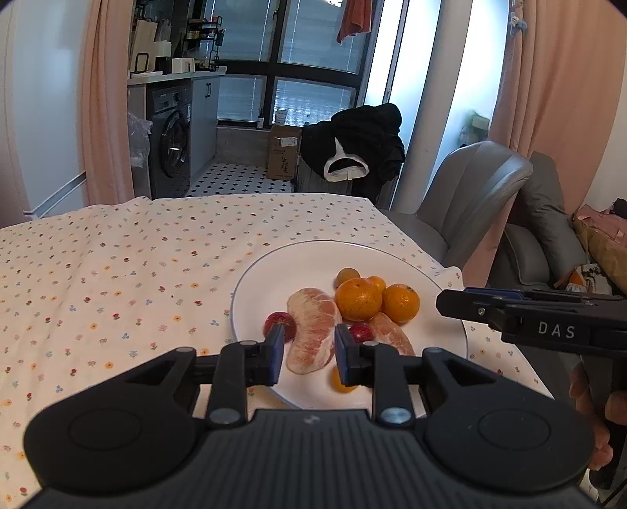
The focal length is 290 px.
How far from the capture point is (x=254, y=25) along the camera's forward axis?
76.41 inches

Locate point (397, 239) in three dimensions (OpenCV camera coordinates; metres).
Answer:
(0.128, -0.033, 0.419)

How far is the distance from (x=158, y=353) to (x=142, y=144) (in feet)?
4.416

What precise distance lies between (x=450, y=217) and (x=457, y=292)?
3.370ft

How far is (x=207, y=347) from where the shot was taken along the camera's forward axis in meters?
0.223

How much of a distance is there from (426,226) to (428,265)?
33.81 inches

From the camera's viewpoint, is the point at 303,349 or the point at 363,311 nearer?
the point at 303,349

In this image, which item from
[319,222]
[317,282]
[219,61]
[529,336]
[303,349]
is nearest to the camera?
[529,336]

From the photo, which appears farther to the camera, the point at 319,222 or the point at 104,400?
the point at 319,222

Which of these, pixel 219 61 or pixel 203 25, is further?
pixel 219 61

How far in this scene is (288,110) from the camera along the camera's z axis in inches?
96.54

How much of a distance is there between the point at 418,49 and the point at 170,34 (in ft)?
6.711

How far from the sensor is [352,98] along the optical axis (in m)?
2.372

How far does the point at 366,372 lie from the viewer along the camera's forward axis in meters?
0.098

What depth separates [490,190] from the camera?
0.803m

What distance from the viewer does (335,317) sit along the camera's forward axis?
24.4 centimetres

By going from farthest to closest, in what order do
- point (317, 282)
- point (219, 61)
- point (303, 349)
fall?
point (219, 61) → point (317, 282) → point (303, 349)

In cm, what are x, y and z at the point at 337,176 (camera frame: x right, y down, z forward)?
(10.7, -34.0, 112.6)

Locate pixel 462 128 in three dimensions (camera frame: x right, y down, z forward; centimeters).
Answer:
(66.4, -58.8, 105.9)

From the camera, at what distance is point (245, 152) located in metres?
2.549

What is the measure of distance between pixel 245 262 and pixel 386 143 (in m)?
0.956

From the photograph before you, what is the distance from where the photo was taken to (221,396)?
0.067 m

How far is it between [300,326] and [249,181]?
7.399 ft
